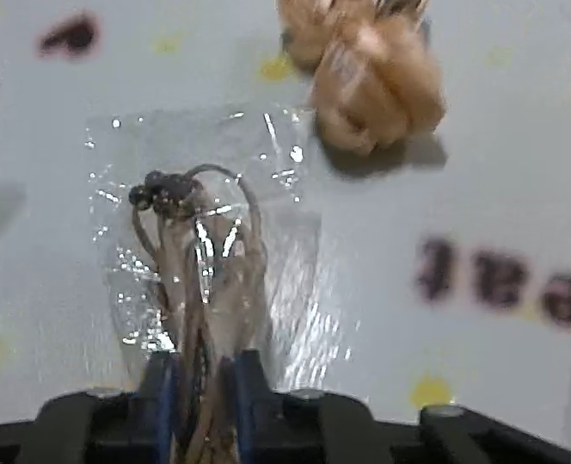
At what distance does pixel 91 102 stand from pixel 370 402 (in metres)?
0.169

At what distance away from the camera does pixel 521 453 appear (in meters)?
0.080

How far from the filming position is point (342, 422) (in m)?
0.090

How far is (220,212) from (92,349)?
73 millimetres

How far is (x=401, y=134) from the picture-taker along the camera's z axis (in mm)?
235

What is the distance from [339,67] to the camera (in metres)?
0.230

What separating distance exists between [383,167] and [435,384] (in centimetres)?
8.6

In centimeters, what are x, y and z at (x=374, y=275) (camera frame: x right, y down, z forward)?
(3.1, 1.5, 21.8)

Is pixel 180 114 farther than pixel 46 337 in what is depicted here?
Yes

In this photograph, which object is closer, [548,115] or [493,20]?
[548,115]

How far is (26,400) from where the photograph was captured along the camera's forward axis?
0.638ft

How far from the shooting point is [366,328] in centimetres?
20.8

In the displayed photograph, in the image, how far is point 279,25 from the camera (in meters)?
0.285

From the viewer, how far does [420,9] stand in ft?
0.859

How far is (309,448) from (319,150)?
0.554 ft

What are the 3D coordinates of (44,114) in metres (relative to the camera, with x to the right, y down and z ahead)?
(-0.104, -0.051, 0.260)

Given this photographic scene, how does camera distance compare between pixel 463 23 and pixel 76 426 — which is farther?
pixel 463 23

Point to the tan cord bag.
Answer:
(200,249)
